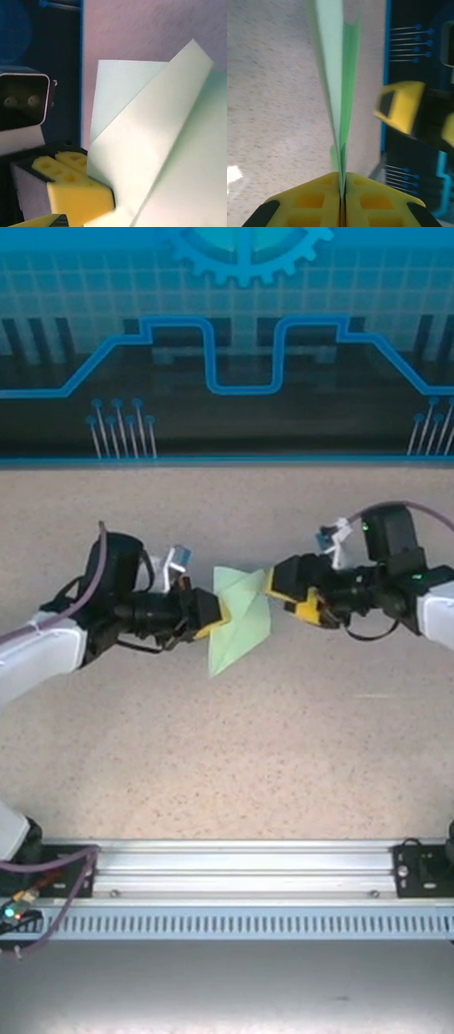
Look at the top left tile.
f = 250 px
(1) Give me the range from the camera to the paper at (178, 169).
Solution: around 13.1 centimetres
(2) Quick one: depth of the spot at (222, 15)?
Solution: around 25.4 centimetres
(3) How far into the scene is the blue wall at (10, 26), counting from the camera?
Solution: around 67.6 centimetres
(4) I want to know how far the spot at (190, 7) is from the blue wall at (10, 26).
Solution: around 51.6 centimetres
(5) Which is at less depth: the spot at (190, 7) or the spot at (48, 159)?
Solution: the spot at (48, 159)
